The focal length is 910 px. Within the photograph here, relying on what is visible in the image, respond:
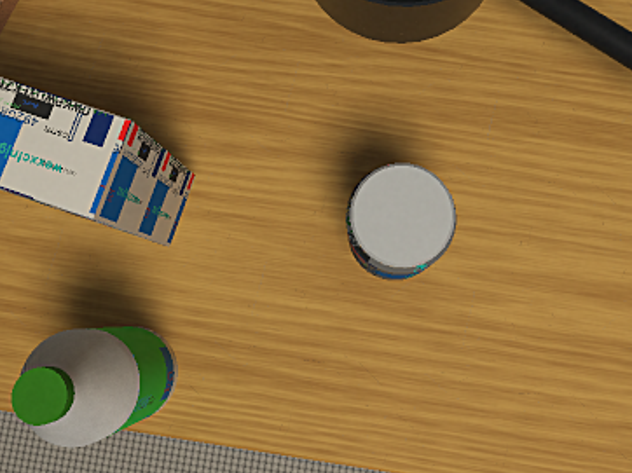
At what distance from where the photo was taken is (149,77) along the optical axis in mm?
721

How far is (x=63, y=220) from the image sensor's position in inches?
28.12

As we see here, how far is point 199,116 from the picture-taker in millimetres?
716

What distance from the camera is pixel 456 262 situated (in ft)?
2.287

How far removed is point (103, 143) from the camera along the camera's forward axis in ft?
1.662

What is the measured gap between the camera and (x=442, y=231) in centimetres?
56.0

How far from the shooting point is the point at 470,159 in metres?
0.703
